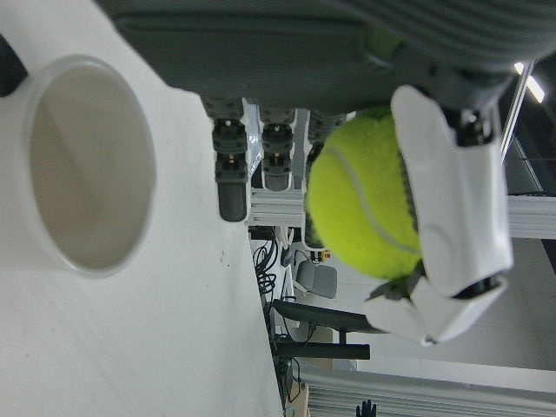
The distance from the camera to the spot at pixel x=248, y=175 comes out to 207 millimetres.
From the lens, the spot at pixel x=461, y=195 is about 81 millimetres away.
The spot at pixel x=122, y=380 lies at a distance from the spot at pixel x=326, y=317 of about 696 millimetres.
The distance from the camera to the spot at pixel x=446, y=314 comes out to 98 millimetres.
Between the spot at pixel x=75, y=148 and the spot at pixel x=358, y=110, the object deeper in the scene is the spot at pixel x=75, y=148.
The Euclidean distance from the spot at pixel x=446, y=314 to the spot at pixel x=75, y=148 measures 215 millimetres.
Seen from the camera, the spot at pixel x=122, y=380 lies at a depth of 365 millimetres.
